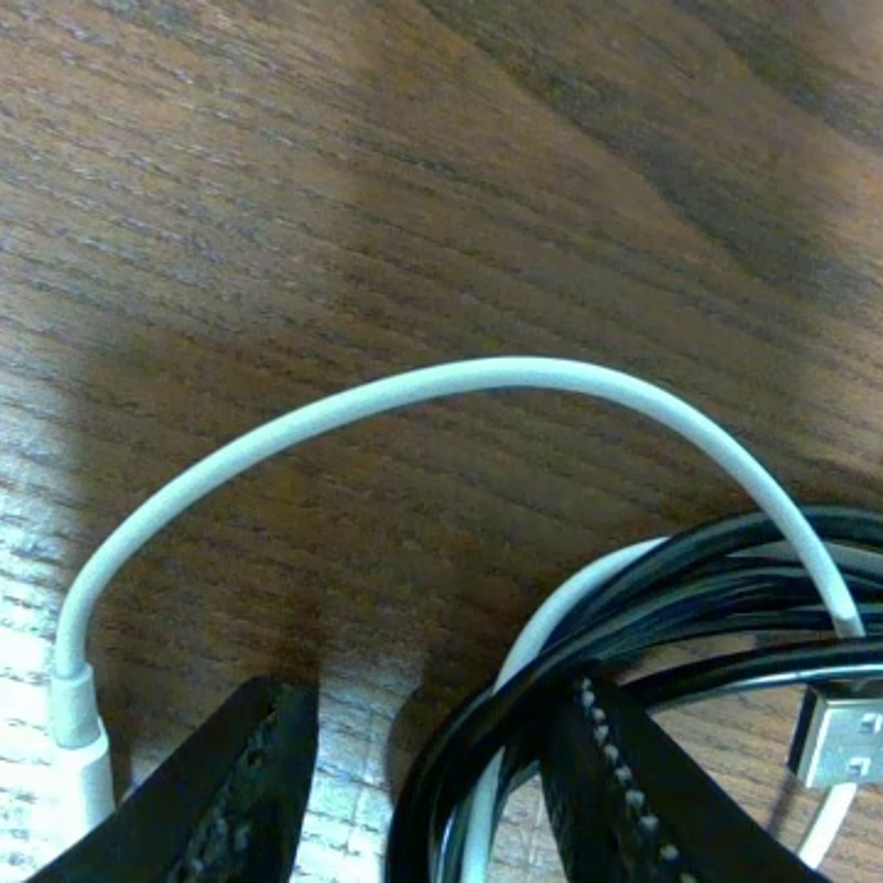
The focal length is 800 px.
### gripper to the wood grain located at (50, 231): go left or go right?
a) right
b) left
b) left

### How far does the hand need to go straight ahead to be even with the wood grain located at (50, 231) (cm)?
1.6 cm.

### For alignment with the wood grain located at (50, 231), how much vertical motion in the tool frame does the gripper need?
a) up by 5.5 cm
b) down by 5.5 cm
a) up by 5.5 cm

